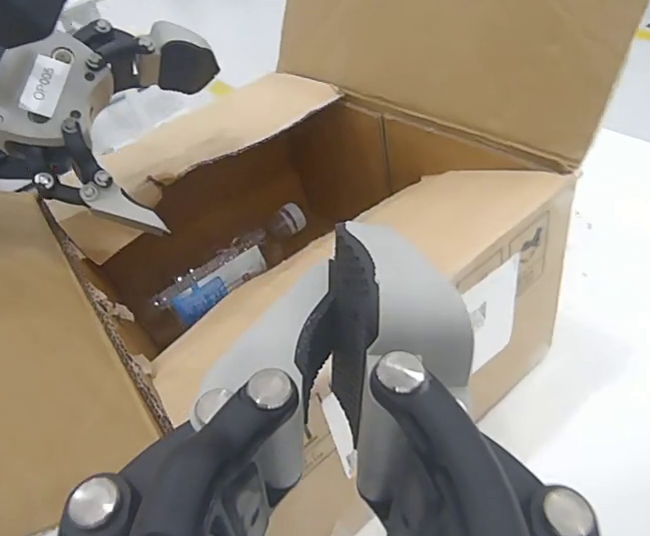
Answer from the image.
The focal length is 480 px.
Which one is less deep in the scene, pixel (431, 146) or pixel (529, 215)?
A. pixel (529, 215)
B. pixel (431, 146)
A. pixel (529, 215)
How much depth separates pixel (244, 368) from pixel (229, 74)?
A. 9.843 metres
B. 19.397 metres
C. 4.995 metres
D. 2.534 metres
D. 2.534 metres
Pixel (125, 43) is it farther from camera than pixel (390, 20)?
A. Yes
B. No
B. No
